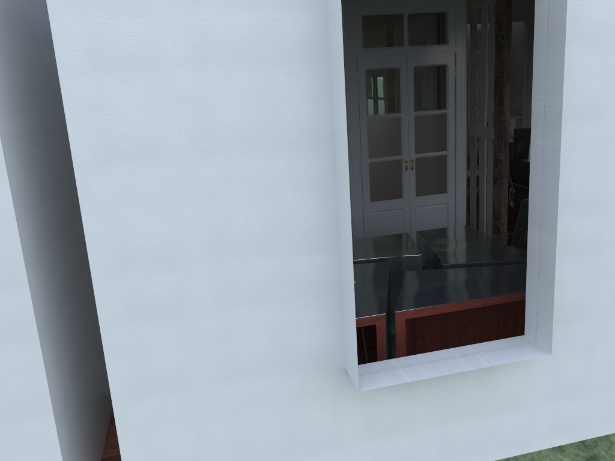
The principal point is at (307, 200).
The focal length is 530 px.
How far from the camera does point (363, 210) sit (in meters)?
5.45

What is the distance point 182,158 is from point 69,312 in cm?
115

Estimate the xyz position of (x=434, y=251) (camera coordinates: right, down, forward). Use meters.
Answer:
(0.98, 0.39, 4.09)

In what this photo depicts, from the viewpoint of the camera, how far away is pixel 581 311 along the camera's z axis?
8.99 feet

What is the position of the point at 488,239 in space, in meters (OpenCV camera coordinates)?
(1.46, 0.31, 4.28)

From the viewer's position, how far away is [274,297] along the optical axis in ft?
7.70

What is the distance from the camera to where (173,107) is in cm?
209

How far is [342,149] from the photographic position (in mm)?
2136

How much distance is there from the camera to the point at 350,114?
5209 mm

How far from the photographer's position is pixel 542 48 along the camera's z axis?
2.32 metres

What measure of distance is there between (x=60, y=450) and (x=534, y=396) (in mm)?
2301

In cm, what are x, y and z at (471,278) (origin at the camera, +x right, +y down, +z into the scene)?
(109, 51, 352)

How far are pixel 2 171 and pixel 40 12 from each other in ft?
3.89

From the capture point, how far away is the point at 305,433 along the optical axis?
2.52m

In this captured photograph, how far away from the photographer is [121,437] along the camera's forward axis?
7.61 feet

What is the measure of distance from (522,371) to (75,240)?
2.50 meters

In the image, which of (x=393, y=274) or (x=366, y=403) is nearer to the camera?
(x=366, y=403)

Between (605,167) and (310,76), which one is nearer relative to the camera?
(310,76)

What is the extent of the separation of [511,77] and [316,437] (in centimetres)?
768

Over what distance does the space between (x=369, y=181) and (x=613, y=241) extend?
2.91 meters

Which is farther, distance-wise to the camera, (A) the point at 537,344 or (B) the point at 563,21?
(A) the point at 537,344

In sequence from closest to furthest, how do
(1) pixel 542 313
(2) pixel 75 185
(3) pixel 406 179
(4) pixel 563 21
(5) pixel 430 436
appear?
(4) pixel 563 21, (1) pixel 542 313, (5) pixel 430 436, (2) pixel 75 185, (3) pixel 406 179

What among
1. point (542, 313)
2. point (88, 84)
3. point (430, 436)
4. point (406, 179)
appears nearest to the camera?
point (88, 84)
